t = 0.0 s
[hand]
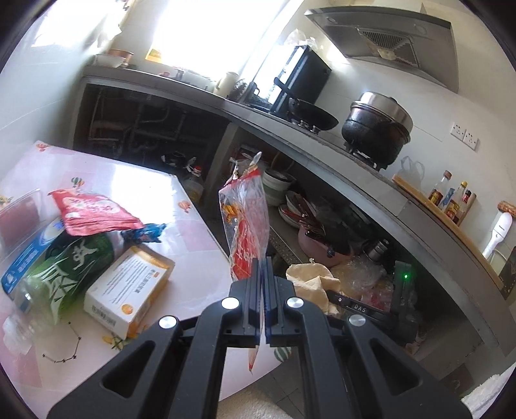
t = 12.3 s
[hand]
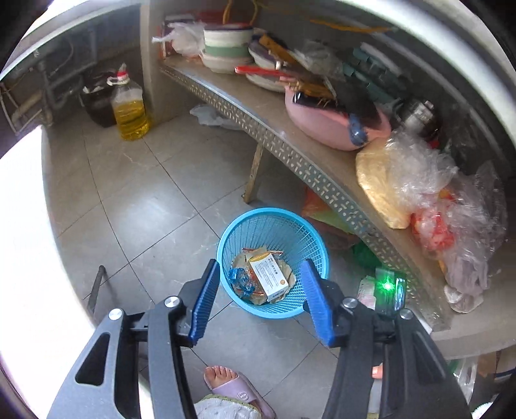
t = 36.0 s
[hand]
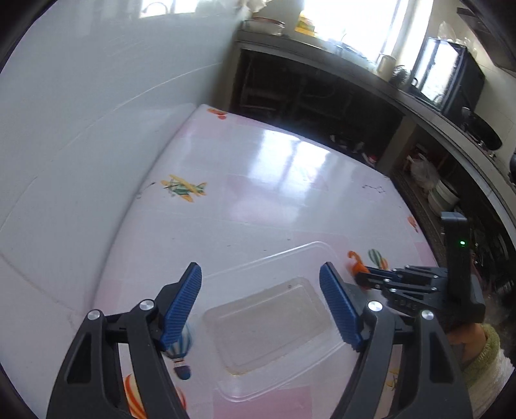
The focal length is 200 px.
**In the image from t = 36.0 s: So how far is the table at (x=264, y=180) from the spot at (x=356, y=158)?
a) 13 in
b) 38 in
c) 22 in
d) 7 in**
b

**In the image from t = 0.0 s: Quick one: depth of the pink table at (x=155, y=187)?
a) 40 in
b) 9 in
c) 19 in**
c

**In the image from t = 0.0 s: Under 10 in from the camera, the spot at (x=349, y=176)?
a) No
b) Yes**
a

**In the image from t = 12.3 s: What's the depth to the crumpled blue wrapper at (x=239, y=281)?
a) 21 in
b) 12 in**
a

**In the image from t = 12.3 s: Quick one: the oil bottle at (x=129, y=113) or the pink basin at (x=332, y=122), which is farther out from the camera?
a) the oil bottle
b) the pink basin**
a

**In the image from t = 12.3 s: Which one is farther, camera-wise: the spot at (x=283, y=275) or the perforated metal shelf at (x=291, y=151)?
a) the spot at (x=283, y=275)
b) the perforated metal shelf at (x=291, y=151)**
a

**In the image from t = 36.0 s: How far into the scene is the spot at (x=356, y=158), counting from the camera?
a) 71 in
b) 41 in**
b

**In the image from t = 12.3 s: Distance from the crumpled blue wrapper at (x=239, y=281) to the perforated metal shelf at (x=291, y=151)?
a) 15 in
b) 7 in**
a

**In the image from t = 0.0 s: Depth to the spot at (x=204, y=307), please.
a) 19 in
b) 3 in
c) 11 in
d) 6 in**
c

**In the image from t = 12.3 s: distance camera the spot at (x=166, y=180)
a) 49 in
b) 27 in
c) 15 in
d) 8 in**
b

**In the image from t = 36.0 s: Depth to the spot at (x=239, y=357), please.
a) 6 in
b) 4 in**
a

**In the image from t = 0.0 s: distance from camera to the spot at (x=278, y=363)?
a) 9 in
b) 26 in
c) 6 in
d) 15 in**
a

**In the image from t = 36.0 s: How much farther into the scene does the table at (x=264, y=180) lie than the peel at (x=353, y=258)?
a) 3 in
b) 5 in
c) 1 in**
a

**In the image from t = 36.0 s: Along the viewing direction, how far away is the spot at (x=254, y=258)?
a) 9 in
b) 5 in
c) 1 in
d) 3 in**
a

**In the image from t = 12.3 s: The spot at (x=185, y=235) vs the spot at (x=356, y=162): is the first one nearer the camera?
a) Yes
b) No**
b

